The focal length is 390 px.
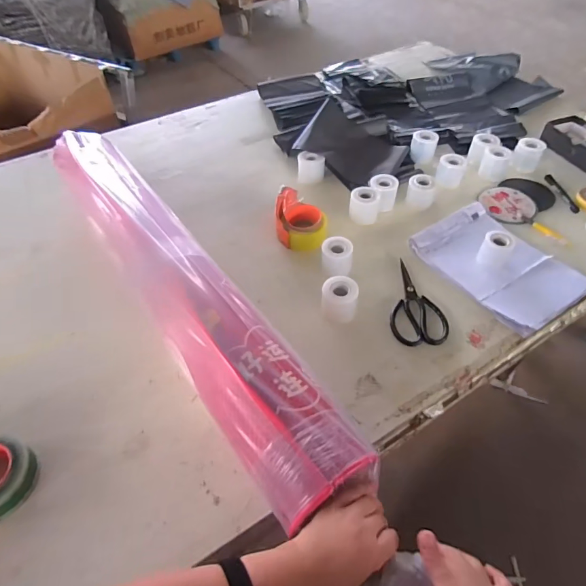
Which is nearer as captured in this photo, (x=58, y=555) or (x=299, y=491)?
(x=299, y=491)

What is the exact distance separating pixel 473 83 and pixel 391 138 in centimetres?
48.8

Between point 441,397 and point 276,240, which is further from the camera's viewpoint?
point 276,240

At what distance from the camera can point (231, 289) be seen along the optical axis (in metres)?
0.674

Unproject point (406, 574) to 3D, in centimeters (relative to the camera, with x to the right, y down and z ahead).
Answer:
(12.8, 31.7, 44.4)

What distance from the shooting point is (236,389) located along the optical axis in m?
0.524

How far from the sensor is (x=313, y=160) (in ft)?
3.325

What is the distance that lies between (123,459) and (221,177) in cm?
77.9

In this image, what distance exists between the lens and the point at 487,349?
711 millimetres

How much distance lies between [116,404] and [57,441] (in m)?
0.100

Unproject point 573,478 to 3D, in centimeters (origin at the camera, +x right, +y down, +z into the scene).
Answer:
(115.6, 76.3, 161.4)

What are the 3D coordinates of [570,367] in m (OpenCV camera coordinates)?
(1.211, 0.324, 1.703)

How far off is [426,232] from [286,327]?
1.323 feet

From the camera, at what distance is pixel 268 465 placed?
0.485 m

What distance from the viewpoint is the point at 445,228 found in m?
0.897

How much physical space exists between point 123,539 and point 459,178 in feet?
3.327

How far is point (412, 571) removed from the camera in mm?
444

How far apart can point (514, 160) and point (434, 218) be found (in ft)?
1.017

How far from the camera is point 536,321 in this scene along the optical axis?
71.9 cm

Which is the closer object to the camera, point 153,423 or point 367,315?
point 153,423

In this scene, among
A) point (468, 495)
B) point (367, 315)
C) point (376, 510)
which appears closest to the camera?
point (376, 510)

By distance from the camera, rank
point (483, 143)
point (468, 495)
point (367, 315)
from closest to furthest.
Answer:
point (367, 315) < point (483, 143) < point (468, 495)

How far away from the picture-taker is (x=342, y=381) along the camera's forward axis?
2.236 feet
